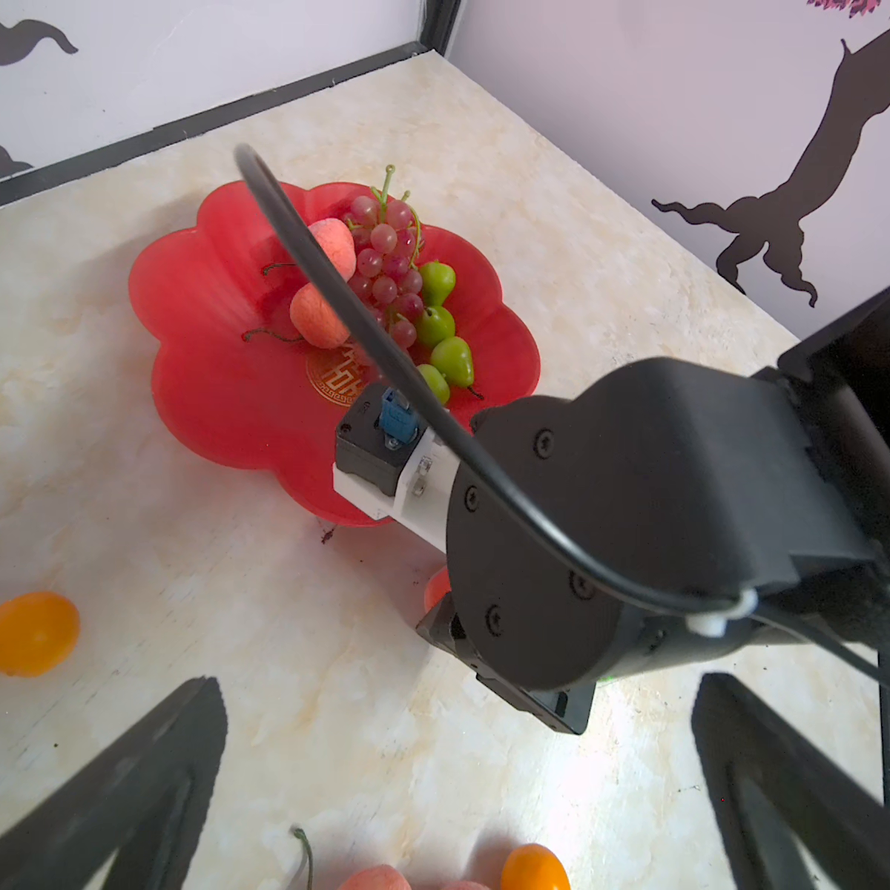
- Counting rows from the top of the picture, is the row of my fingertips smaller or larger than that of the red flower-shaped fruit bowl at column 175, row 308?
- larger
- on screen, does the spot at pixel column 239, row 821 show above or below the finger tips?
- below
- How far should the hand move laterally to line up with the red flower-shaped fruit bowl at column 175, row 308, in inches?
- 6.2 in to the left
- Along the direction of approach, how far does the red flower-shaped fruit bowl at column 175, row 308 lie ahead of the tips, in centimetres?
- 22.3 cm
